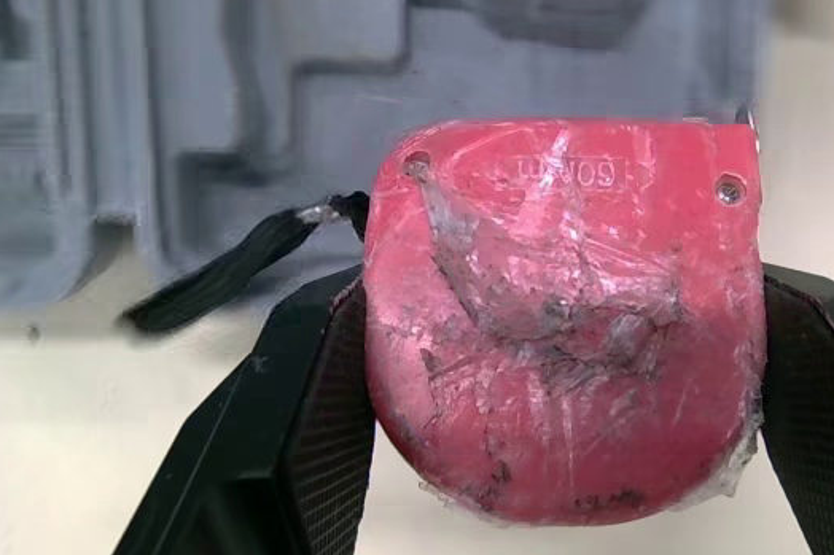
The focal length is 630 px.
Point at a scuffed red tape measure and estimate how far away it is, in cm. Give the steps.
Position in the image: (565, 336)
Edge pixels: (565, 121), (565, 523)
Size in pixels = 523 - 121 = 402 px
Physical size ≈ 5.3 cm
Distance from the camera = focal length × physical size / size in pixels = 630 × 5.3 / 402 = 8.3 cm
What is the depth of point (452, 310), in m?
0.082
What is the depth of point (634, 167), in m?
0.085
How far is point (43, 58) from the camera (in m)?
0.112
